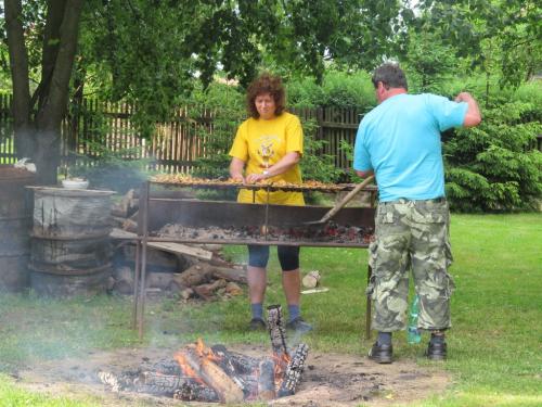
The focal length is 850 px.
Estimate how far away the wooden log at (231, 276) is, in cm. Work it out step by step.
Opposite edges: (212, 269), (246, 278)
Physical span ≈ 38.9 cm
Apparent span = √((246 - 212)² + (278 - 269)²) = 35 px
Depth = focal length · physical span / apparent span = 850 · 38.9 / 35 = 944.7 cm
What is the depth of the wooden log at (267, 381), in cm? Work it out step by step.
Opposite edges: (265, 358), (267, 400)
Physical span ≈ 24.7 cm
Apparent span = √((267 - 265)² + (400 - 358)²) = 42 px
Depth = focal length · physical span / apparent span = 850 · 24.7 / 42 = 499.9 cm
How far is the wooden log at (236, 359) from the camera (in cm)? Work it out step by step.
Opposite edges: (211, 347), (258, 366)
Physical span ≈ 31.4 cm
Apparent span = √((258 - 211)² + (366 - 347)²) = 51 px
Depth = focal length · physical span / apparent span = 850 · 31.4 / 51 = 523.3 cm
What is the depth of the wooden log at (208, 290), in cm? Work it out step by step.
Opposite edges: (193, 292), (227, 282)
Physical span ≈ 37.1 cm
Apparent span = √((227 - 193)² + (292 - 282)²) = 35 px
Depth = focal length · physical span / apparent span = 850 · 37.1 / 35 = 901.0 cm
